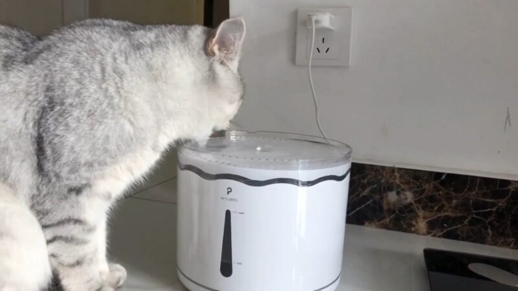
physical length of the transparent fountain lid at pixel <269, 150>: 20.4 cm
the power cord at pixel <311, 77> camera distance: 102.5 cm
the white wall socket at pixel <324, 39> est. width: 10.3 cm
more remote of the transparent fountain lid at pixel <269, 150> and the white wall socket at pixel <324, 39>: the white wall socket
